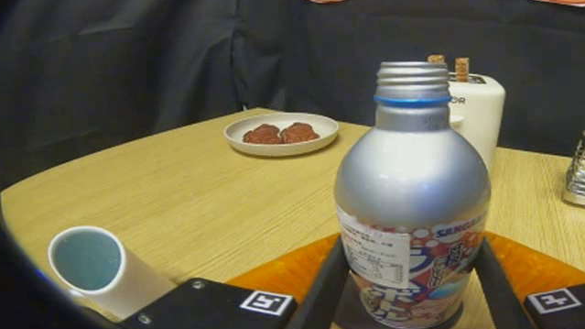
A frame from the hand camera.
<question>Is the spot at (308, 152) or is the spot at (328, 220) the farther one from the camera? Format: JSON</question>
<answer>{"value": "spot at (308, 152)"}</answer>
<question>Can you tell me which is farther away, the spot at (312, 82) or the spot at (549, 30)? Format: JSON</question>
<answer>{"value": "spot at (312, 82)"}</answer>
<question>I'm trying to figure out if the spot at (190, 257) or the spot at (291, 66) is closer to the camera. Which? Format: JSON</question>
<answer>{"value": "spot at (190, 257)"}</answer>
<question>Between the spot at (190, 257) and the spot at (328, 220), what's the distance? In cm, please. A rough figure will do. Format: JSON</question>
<answer>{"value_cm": 16}</answer>
<question>Can you measure the spot at (549, 30) to the spot at (312, 82)? In cm, please. A rough figure will do. Format: JSON</question>
<answer>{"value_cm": 68}</answer>
<question>Is the spot at (316, 173) at less than 20 centimetres from the camera? Format: JSON</question>
<answer>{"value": false}</answer>
<question>I want to know how far the spot at (291, 66) is from the spot at (316, 173). In cm, please. A rough figure will do. Format: JSON</question>
<answer>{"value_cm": 57}</answer>
